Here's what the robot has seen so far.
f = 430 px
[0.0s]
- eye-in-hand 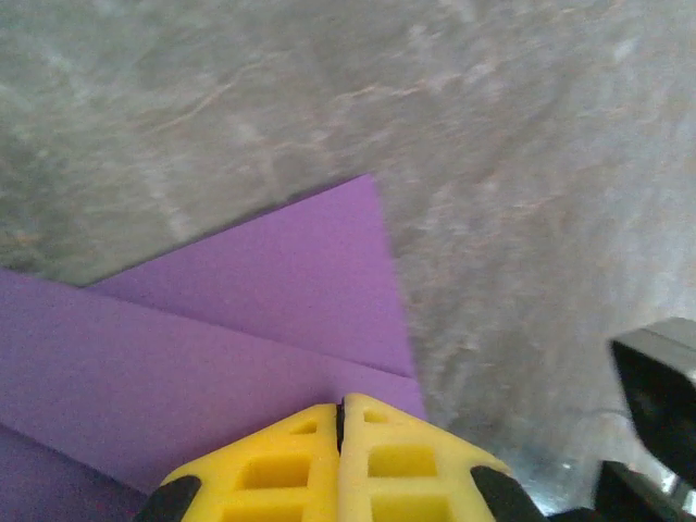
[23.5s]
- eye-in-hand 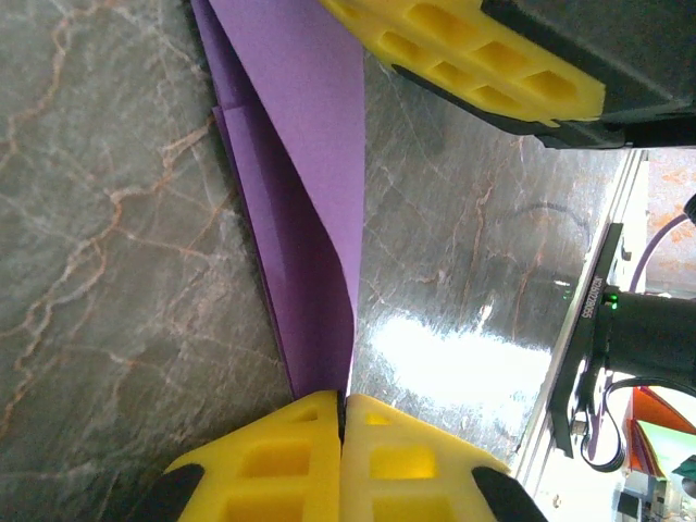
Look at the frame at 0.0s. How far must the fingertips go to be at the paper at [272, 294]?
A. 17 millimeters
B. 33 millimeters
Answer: B
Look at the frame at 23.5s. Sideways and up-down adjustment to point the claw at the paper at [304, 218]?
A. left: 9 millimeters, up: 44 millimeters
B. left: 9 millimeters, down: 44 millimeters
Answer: A
